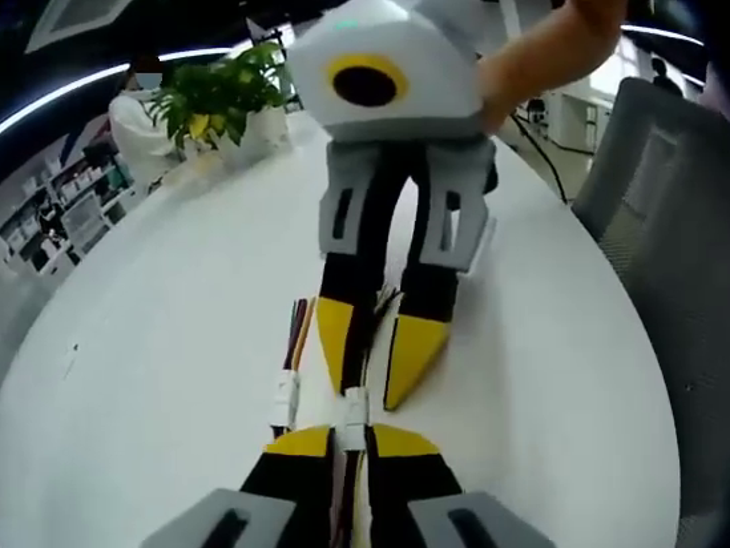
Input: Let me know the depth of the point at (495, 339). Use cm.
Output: That's 14.7 centimeters.
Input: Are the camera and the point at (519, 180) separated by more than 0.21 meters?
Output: Yes.
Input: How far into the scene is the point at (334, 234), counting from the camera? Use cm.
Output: Its depth is about 14.1 centimeters.
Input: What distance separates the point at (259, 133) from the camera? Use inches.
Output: 22.6 inches.
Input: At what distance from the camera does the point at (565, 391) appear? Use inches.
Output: Maybe 4.4 inches.
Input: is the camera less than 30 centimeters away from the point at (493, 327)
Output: Yes.
